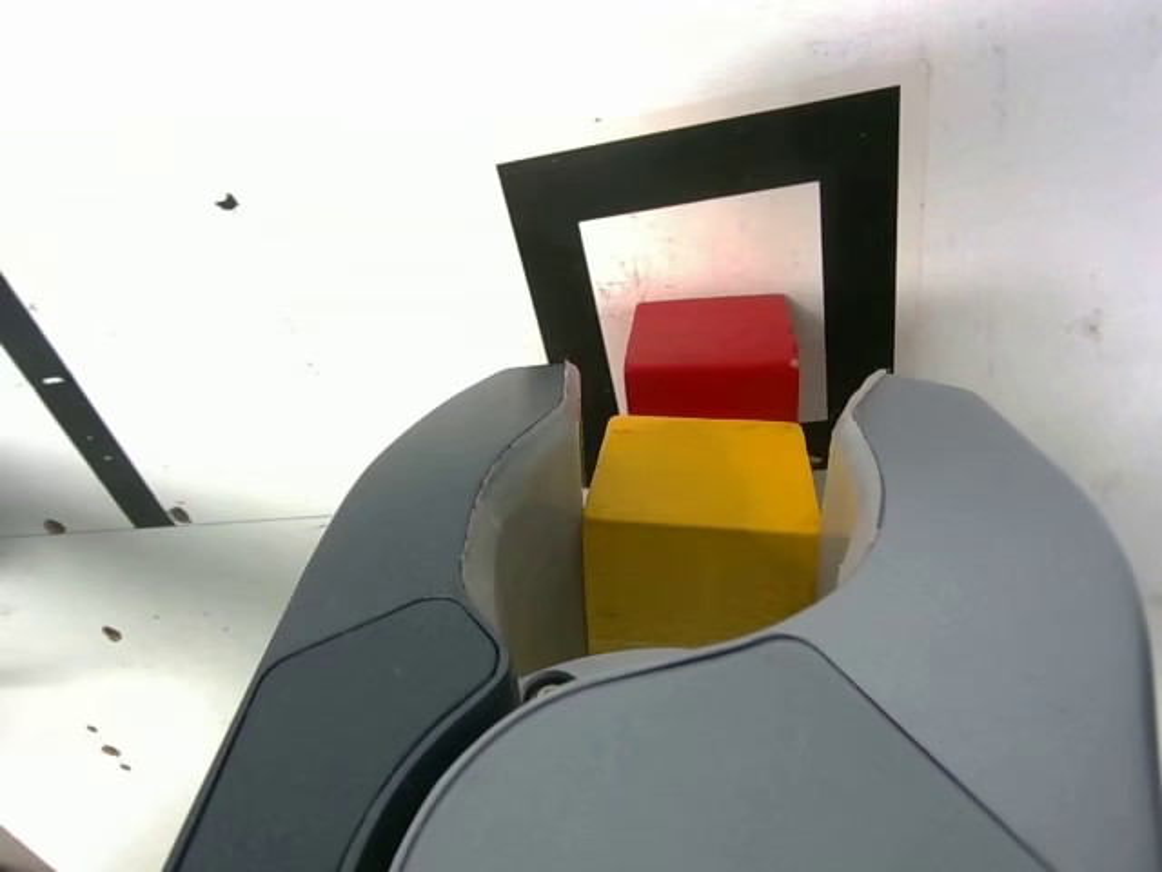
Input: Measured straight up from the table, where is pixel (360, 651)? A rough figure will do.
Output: Its height is 6 in.
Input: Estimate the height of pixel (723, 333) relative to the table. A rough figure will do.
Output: It's 1 in up.
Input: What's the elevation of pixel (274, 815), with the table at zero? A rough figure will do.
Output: Its height is 6 in.
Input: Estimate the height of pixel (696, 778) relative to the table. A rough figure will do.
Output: It's 6 in up.
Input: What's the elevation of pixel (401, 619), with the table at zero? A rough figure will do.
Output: Its height is 5 in.
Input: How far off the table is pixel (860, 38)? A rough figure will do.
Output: It's 0 in up.
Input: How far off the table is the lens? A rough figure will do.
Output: The camera is at 7 in.
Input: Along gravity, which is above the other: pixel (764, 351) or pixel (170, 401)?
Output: It's pixel (764, 351).
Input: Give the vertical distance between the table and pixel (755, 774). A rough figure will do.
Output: It's 6 in up.
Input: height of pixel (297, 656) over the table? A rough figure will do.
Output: It's 6 in up.
